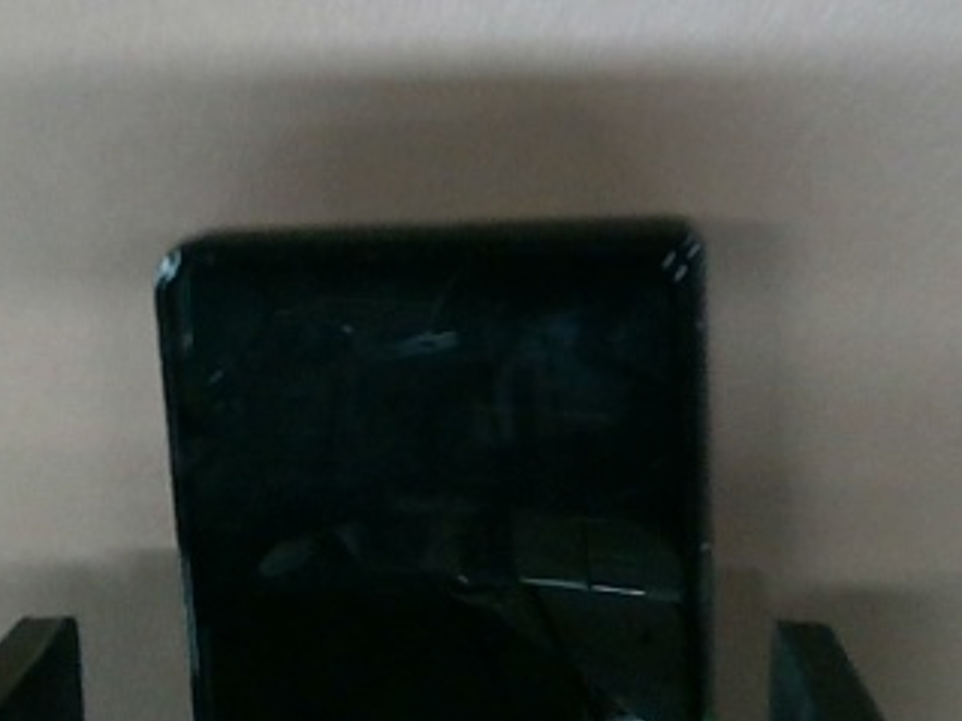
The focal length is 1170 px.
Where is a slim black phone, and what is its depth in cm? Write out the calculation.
Position in the image: (435, 553)
Edges: (186, 581), (710, 568)
Apparent span = √((710 - 186)² + (581 - 568)²) = 524 px
True span ≈ 6.6 cm
Distance = focal length · true span / apparent span = 1170 · 6.6 / 524 = 14.7 cm
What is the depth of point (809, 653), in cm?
13.7
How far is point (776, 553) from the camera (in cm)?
15.7
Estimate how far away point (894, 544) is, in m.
0.15
